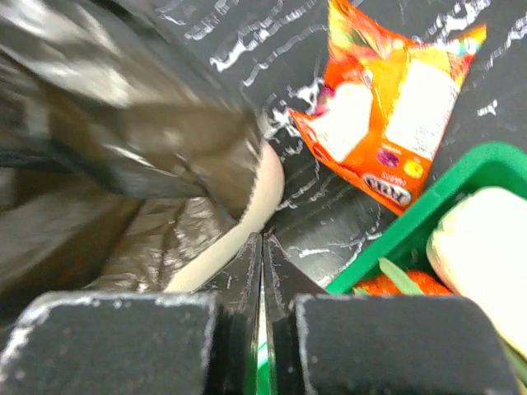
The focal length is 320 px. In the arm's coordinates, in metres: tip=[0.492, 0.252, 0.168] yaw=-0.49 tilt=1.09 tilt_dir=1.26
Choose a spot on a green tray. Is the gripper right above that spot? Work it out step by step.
Green tray: pixel (492, 164)
Spot straight below the gripper: (320, 253)
Gap right in the image ≈ 0.122 m
Gap up in the image ≈ 0.050 m
Image right, in the arm's axes = (cos(yaw), sin(yaw)) = (cos(-0.49), sin(-0.49)) = (0.882, -0.471)
Image up, in the arm's axes = (-sin(yaw), cos(yaw)) = (0.471, 0.882)
Move = gap right × image right + gap up × image up = 0.122 × (0.882, -0.471) + 0.050 × (0.471, 0.882) = (0.131, -0.013) m
Goal = tip + move = (0.492, 0.252) + (0.131, -0.013) = (0.623, 0.239) m
Length of the move = √(0.131² + (-0.013)²) = 0.132 m
Lined up (within 0.02 m)? 0.132 ≥ 0.02, so no
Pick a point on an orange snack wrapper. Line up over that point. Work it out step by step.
Orange snack wrapper: pixel (375, 127)
Spot straight below the gripper: (320, 253)
Gap right in the image ≈ 0.055 m
Gap up in the image ≈ 0.090 m
Image right, in the arm's axes = (cos(yaw), sin(yaw)) = (cos(-0.49), sin(-0.49)) = (0.882, -0.471)
Image up, in the arm's axes = (-sin(yaw), cos(yaw)) = (0.471, 0.882)
Move = gap right × image right + gap up × image up = 0.055 × (0.882, -0.471) + 0.090 × (0.471, 0.882) = (0.091, 0.053) m
Goal = tip + move = (0.492, 0.252) + (0.091, 0.053) = (0.583, 0.305) m
Length of the move = √(0.091² + 0.053²) = 0.105 m
Already lined up (within 0.02 m)? 0.105 ≥ 0.02, so no
